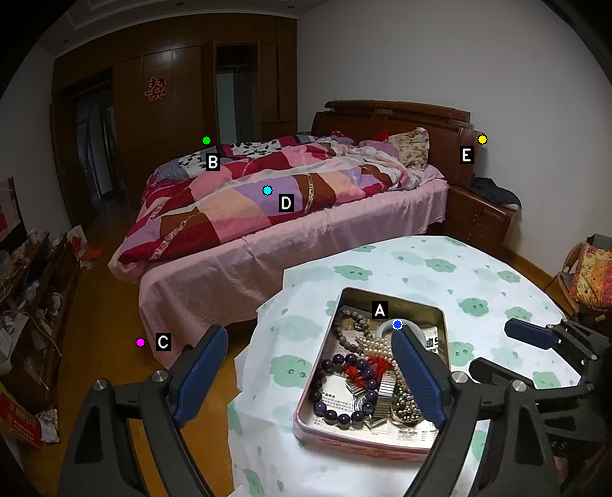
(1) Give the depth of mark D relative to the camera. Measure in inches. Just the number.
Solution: 35.3
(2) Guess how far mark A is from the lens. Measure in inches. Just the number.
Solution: 12.1
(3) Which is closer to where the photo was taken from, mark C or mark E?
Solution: mark C
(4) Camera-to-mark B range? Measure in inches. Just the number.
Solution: 104.0
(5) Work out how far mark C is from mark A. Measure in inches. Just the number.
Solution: 48.3
